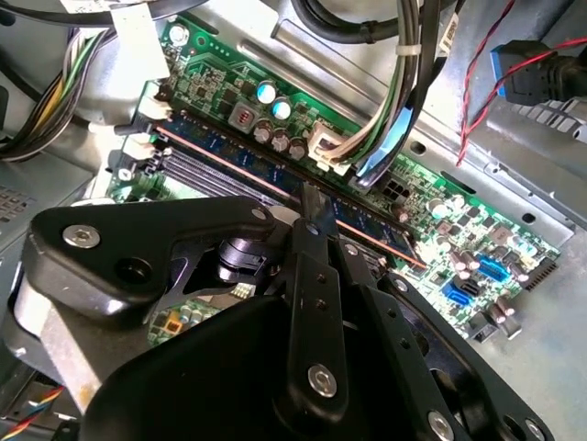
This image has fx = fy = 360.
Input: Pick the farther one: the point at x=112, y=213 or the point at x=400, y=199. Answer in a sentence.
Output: Comparing the point at x=400, y=199 and the point at x=112, y=213, the more distant object is the point at x=400, y=199.
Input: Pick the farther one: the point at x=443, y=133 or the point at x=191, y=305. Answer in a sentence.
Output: Comparing the point at x=191, y=305 and the point at x=443, y=133, the more distant object is the point at x=191, y=305.
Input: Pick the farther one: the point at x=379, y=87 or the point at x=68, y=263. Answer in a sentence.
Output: Comparing the point at x=68, y=263 and the point at x=379, y=87, the more distant object is the point at x=379, y=87.
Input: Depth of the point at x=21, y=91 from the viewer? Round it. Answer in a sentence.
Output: The depth at the point at x=21, y=91 is 17 cm.
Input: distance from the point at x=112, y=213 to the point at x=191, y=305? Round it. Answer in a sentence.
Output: The 3D distance between the point at x=112, y=213 and the point at x=191, y=305 comes to 16 cm.
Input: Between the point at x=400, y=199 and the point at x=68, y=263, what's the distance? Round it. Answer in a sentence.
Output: The distance of the point at x=400, y=199 from the point at x=68, y=263 is about 15 cm.
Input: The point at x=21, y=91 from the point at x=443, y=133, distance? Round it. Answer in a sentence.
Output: A straight line from the point at x=21, y=91 to the point at x=443, y=133 would be 21 cm long.
